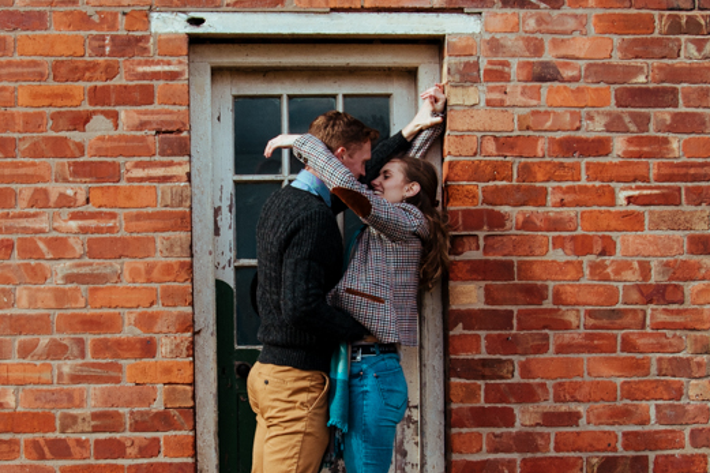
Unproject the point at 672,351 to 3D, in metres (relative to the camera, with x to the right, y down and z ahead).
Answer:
(1.32, 0.48, 4.02)

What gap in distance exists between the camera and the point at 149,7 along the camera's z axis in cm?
385

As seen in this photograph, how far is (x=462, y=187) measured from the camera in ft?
13.0

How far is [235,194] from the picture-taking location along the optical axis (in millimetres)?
4051

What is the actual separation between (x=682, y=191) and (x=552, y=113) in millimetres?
632

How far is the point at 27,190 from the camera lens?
3738 mm

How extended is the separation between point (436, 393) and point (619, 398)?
29.6 inches

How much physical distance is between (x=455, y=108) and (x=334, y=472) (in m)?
1.62

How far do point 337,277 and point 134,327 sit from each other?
0.89 meters

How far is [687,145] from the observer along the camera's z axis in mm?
4090

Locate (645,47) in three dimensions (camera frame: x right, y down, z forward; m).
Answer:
(1.20, -0.78, 4.10)

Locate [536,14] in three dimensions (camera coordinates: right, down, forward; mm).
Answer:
(740, -910, 4051)

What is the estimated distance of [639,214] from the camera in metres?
4.04

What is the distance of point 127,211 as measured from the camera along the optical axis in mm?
3776

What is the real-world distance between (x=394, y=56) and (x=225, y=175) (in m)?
0.88

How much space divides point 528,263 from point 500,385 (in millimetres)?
515

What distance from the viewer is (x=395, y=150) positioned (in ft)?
12.4

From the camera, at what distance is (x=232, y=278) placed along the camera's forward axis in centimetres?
401
